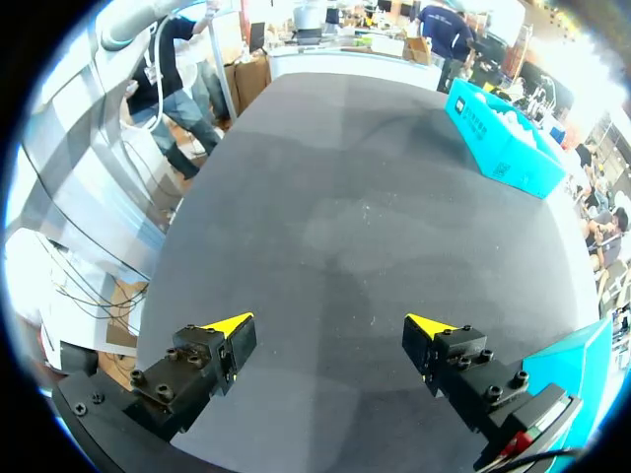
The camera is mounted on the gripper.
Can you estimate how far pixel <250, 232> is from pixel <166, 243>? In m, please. 0.172 metres
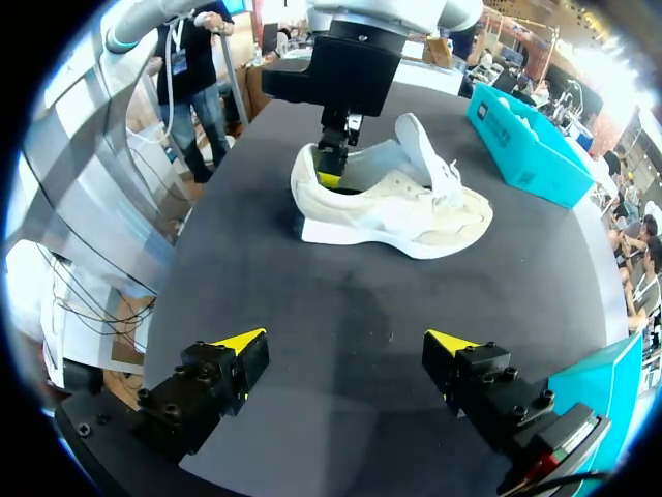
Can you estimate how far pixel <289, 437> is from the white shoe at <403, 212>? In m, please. 0.298 metres
